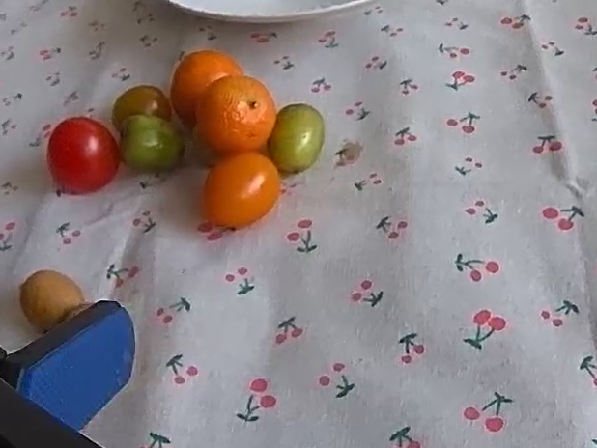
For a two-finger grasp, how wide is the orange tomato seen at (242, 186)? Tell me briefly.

Maybe 35 millimeters.

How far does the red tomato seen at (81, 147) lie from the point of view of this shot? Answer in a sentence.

It's roughly 332 millimeters from the lens.

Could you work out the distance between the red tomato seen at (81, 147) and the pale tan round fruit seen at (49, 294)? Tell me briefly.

Estimated: 84 millimeters.

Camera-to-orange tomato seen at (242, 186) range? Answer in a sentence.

It's 313 millimeters away.

